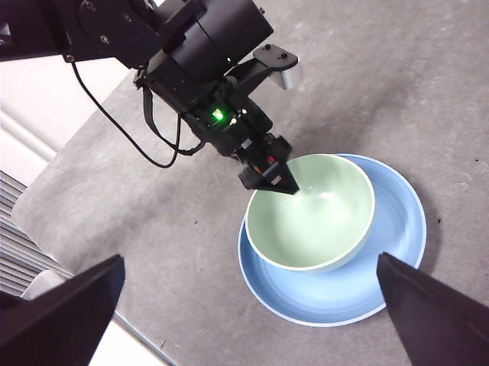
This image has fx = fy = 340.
- left/right shift for the green bowl at [313, 214]: 0.07 m right
- the blue plate at [397, 229] side relative to gripper (left/right): right
